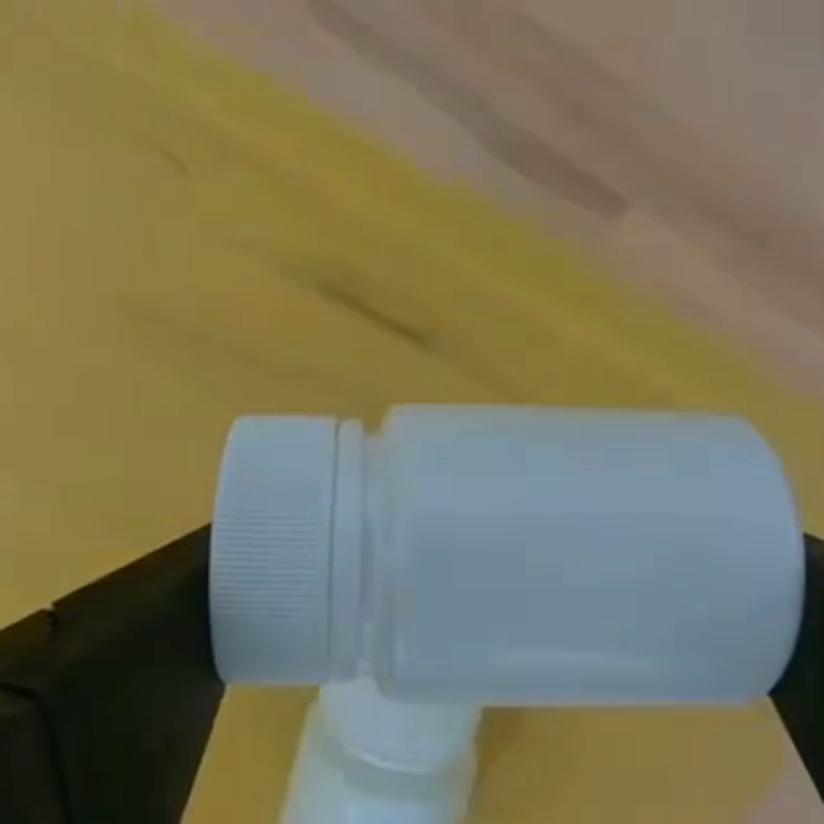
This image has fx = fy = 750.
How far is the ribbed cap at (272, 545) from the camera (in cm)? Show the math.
Real size ≈ 3.2 cm
Edge pixels: (267, 683), (277, 417)
Size in the image = sqrt((277 - 267)^2 + (683 - 417)^2) = 266 px
Depth = focal length * real size / size in the image = 750 * 3.2 / 266 = 9.0 cm
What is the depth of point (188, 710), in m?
0.086
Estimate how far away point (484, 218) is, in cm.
16.5
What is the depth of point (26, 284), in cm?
16.9
